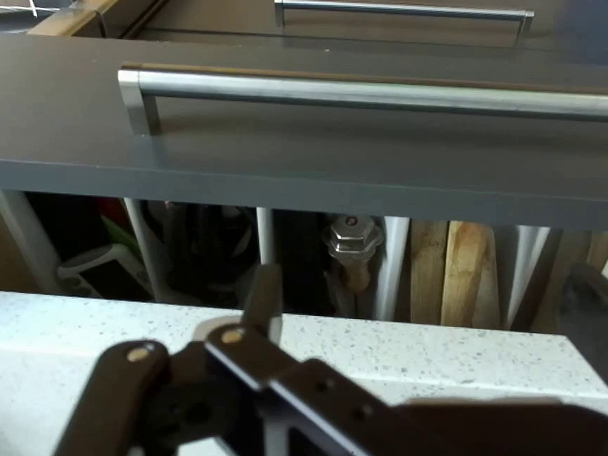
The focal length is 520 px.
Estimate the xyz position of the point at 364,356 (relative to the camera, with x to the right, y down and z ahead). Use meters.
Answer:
(0.033, 0.070, 0.283)

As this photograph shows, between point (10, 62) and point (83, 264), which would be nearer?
point (10, 62)

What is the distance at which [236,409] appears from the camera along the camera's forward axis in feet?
0.38

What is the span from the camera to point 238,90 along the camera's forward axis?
25.5 cm

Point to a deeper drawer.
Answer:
(401,28)

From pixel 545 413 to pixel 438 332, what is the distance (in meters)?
0.20

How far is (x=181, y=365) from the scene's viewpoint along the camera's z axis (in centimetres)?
11.3

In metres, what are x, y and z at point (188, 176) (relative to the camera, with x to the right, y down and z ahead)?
(-0.057, -0.026, 0.258)

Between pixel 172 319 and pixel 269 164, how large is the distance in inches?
4.33

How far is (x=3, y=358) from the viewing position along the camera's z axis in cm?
30.0

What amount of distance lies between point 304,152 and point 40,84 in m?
0.18

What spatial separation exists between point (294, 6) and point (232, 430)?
2.171ft

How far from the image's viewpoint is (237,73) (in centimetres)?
25.4

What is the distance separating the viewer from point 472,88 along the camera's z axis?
0.24 meters

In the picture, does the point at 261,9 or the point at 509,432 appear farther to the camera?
the point at 261,9

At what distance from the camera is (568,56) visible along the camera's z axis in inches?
25.36

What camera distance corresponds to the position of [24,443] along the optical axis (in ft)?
1.21

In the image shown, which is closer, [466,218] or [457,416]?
[457,416]
